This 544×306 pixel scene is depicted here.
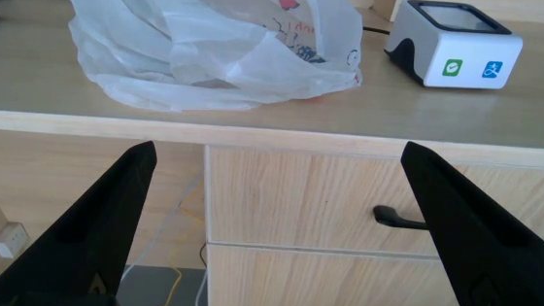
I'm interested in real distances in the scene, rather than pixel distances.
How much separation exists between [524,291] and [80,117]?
0.896ft

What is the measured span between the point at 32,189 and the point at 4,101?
839mm

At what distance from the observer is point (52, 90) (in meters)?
0.271

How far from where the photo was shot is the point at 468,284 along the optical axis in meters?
0.088

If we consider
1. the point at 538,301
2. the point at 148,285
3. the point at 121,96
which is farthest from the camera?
the point at 148,285

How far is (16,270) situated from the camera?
6.4 cm

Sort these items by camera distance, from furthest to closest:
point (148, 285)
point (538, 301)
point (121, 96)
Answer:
1. point (148, 285)
2. point (121, 96)
3. point (538, 301)

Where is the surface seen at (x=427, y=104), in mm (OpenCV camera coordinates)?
(151, -47, 321)

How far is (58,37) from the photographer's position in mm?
381

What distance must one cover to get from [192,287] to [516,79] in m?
1.033

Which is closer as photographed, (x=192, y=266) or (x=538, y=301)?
(x=538, y=301)

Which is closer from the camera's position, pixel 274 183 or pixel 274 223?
pixel 274 183

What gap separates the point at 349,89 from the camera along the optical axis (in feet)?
1.105

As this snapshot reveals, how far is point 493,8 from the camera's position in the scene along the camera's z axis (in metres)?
0.688

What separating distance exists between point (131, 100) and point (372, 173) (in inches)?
8.42

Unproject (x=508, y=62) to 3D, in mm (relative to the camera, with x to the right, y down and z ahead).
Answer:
(247, -95, 348)

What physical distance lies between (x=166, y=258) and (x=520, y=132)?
1.080 meters

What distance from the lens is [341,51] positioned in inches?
12.19

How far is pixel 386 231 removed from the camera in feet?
1.085

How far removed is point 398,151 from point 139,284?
1072mm

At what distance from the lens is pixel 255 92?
248 millimetres

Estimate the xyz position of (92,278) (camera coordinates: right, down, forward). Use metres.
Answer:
(-0.043, 0.030, 0.073)

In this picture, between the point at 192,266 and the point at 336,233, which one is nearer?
the point at 336,233
